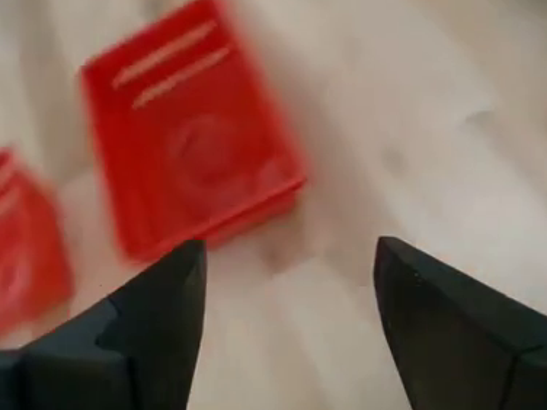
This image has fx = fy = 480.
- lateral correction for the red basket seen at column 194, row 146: left
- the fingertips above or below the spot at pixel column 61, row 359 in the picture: above
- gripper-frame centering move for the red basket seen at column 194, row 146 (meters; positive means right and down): -0.046, 0.041
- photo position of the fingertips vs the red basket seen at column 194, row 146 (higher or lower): lower
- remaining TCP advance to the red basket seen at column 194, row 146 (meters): 0.232
